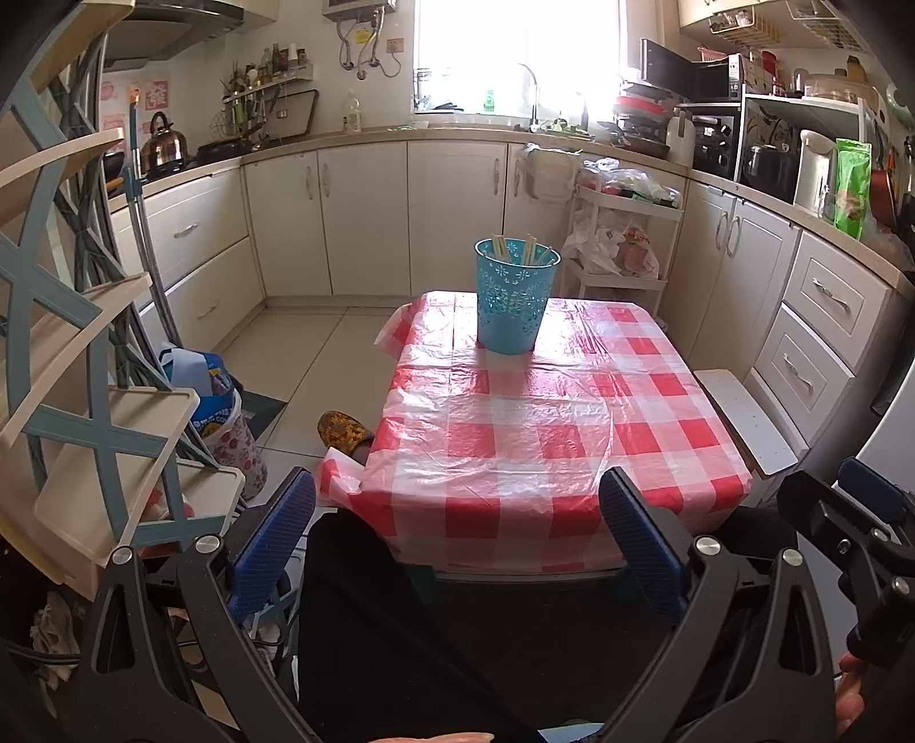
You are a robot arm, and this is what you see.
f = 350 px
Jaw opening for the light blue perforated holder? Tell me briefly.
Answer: 4.4 inches, roughly.
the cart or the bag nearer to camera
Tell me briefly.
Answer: The bag.
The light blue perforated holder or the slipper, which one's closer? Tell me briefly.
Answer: That's the light blue perforated holder.
